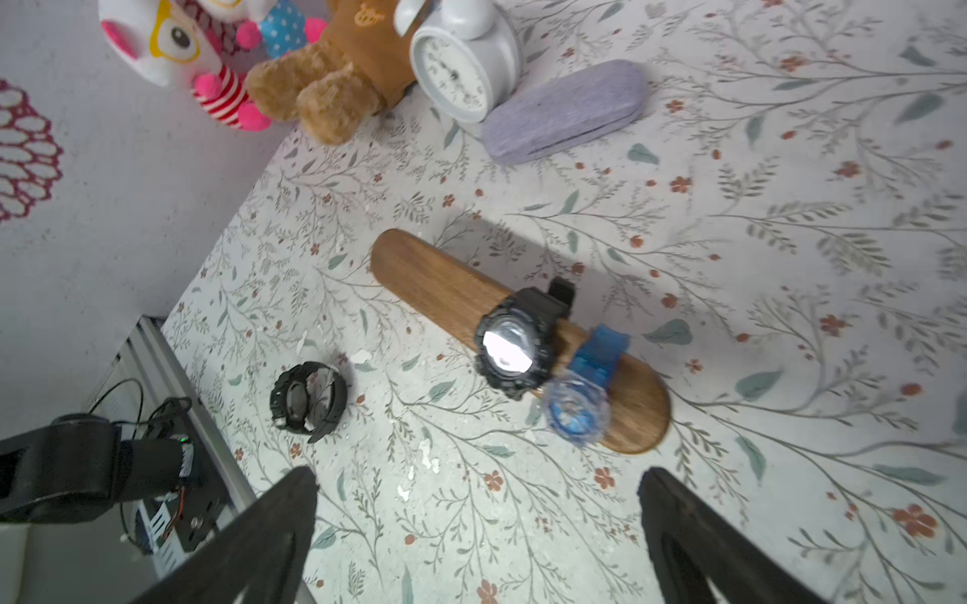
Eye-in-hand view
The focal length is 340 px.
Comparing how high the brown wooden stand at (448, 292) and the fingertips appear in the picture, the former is higher.
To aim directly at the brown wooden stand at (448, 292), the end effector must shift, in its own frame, down.
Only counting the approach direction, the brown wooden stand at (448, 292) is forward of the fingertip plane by 170 millimeters.
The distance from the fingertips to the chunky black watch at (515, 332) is 121 millimeters.
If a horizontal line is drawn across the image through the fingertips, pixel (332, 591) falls below it.
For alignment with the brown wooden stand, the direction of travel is left.
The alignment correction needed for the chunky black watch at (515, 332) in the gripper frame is 21 millimeters right and 25 millimeters down.
